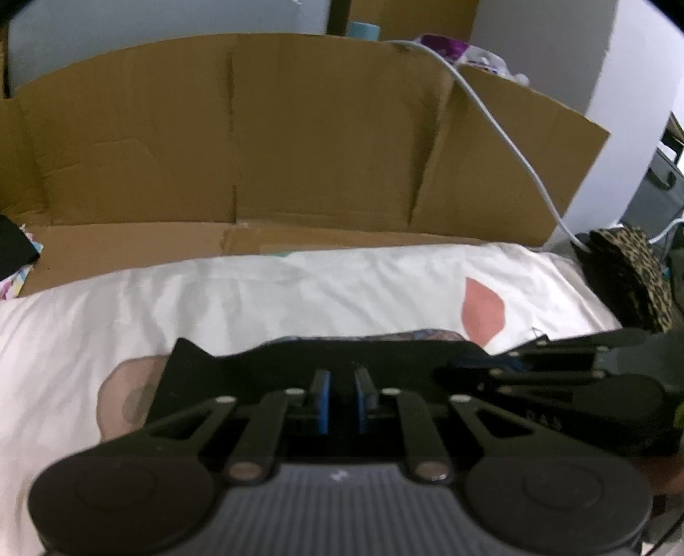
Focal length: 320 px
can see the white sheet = Yes.
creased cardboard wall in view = Yes.
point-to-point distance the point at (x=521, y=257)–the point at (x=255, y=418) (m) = 0.336
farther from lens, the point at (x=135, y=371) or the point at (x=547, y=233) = point at (x=547, y=233)
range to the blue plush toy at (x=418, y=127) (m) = Not in frame.
